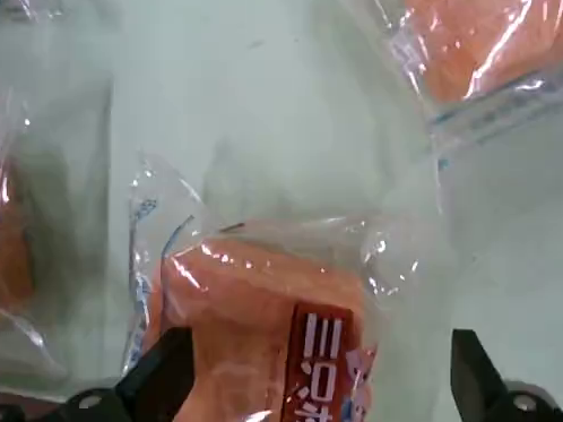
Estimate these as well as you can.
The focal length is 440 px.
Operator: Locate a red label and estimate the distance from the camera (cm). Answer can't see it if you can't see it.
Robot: (x=317, y=385), 13.8 centimetres
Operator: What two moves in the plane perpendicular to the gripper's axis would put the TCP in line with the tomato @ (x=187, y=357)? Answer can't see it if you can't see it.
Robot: can't see it
